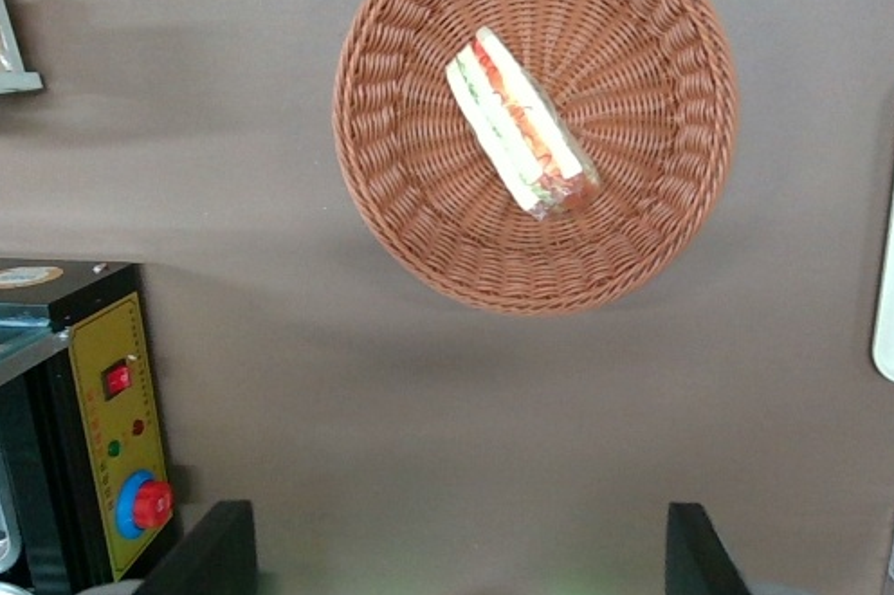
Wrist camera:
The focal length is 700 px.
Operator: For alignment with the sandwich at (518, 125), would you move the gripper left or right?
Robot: Right.
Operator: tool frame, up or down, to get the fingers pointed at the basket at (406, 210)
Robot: Up.
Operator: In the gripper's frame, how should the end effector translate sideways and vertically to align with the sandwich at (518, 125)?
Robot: Right: 1.4 centimeters, up: 10.9 centimeters.
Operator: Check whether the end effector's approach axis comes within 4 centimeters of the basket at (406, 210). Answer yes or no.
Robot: No.
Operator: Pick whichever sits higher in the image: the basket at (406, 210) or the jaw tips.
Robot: The basket at (406, 210).
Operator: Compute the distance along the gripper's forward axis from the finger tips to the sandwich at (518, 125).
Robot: About 32.9 centimeters.
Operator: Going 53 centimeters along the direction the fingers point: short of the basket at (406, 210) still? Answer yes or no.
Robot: No.
